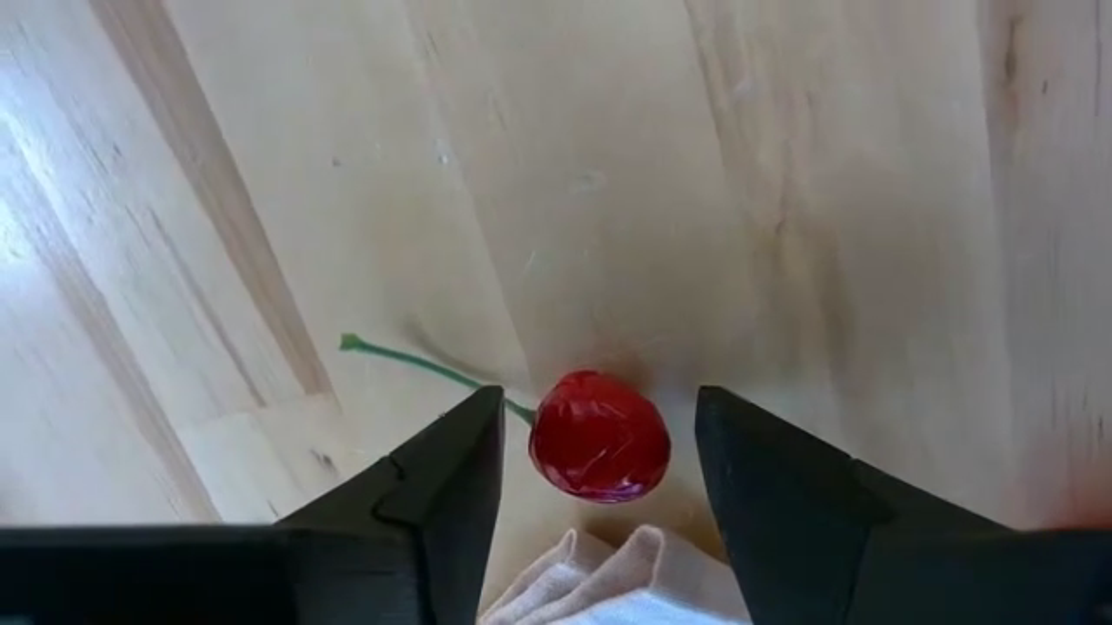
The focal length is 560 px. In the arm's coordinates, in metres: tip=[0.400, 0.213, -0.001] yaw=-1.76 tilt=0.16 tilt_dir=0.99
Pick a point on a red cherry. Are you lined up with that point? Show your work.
Red cherry: at (600, 436)
Spot straight below the gripper: (612, 418)
Gap right in the picture ≈ -0.002 m
Gap up in the picture ≈ -0.001 m
Picture right, in the arm's axes = (cos(yaw), sin(yaw)) = (cos(-1.76), sin(-1.76)) = (-0.188, -0.982)
Picture up, in the arm's axes = (-sin(yaw), cos(yaw)) = (0.982, -0.188)
Move = gap right × picture right + gap up × picture up = -0.002 × (-0.188, -0.982) + (-0.001) × (0.982, -0.188) = (-0.001, 0.002) m
Goal = tip + move = (0.400, 0.213) + (-0.001, 0.002) = (0.399, 0.215) m
Length of the move = √((-0.001)² + 0.002²) = 0.002 m
Lined up (within 0.02 m)? 0.002 < 0.02, so yes
